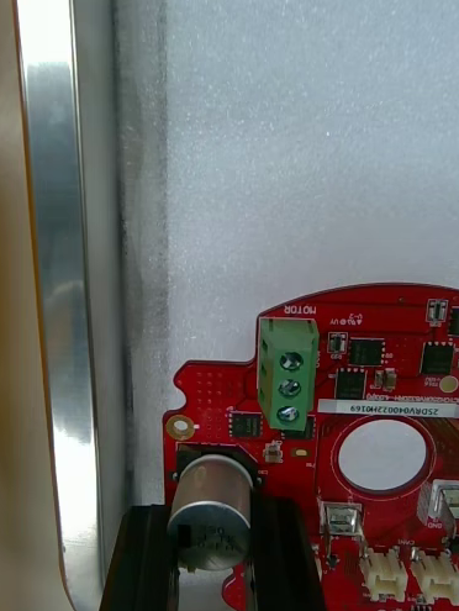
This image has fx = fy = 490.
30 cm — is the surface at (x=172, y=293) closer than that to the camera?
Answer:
yes
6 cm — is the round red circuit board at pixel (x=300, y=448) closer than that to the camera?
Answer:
no
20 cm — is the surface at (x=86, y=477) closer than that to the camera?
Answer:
yes
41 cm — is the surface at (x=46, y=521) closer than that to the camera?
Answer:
yes
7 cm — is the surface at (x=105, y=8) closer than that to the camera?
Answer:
no
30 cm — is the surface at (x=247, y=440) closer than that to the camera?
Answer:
yes
